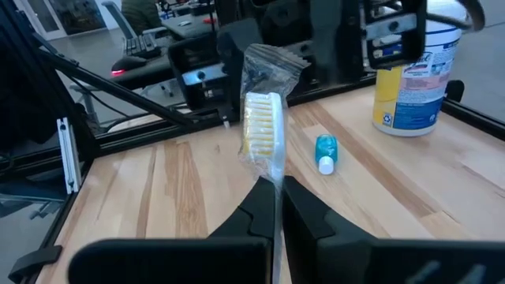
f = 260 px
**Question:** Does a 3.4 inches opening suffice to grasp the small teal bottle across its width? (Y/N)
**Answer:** Y

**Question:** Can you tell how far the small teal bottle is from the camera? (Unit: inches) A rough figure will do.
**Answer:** 17 inches

